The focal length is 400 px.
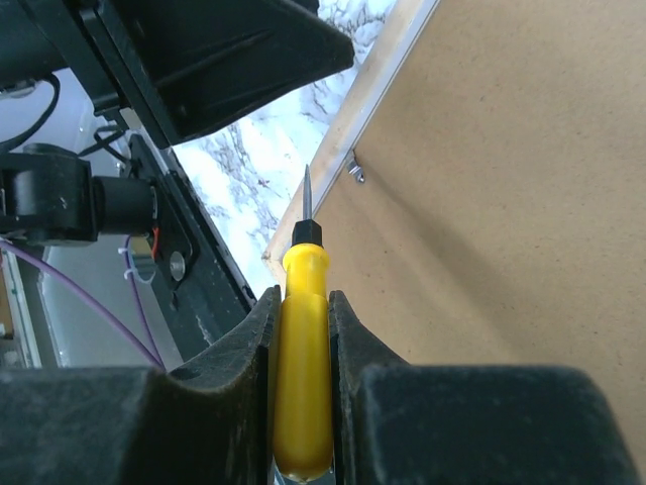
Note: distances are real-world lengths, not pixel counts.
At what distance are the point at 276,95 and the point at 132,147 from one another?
388 mm

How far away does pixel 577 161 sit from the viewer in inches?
5.87

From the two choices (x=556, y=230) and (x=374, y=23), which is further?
(x=374, y=23)

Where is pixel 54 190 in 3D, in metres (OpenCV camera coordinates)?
(-0.239, -0.048, 0.343)

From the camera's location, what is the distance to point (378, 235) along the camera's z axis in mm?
225

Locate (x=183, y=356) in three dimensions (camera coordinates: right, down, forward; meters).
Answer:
(-0.152, 0.117, 0.418)

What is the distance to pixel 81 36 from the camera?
13.0 centimetres

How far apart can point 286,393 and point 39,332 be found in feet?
3.131

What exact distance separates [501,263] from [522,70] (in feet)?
0.265

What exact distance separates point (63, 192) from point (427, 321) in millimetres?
333

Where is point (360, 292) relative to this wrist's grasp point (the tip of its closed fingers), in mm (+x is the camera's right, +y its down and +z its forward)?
(27, 9, 90)

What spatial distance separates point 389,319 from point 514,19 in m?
0.155

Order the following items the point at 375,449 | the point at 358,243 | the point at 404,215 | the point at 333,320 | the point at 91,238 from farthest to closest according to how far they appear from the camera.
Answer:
1. the point at 91,238
2. the point at 358,243
3. the point at 404,215
4. the point at 333,320
5. the point at 375,449

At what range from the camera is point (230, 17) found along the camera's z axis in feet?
0.455

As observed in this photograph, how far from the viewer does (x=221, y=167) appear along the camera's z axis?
36.2 cm

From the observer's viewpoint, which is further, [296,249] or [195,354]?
[195,354]

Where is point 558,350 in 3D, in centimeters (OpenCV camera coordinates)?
(9.6, 4.3, 16.1)

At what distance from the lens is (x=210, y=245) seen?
38.0 centimetres

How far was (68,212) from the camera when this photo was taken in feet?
1.151

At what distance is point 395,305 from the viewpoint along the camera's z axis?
0.724 feet

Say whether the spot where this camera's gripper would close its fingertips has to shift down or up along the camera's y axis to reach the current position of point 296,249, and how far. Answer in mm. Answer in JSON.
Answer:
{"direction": "up", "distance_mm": 18}

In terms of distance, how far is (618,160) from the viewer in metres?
0.140

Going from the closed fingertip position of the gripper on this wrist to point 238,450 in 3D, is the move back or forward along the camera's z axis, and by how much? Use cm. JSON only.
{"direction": "back", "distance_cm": 8.9}

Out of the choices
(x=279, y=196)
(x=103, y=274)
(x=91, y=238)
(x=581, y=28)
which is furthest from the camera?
(x=103, y=274)

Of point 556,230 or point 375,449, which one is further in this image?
point 556,230

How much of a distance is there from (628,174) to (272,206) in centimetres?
23.2

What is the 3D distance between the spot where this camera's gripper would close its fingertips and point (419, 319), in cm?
8.4
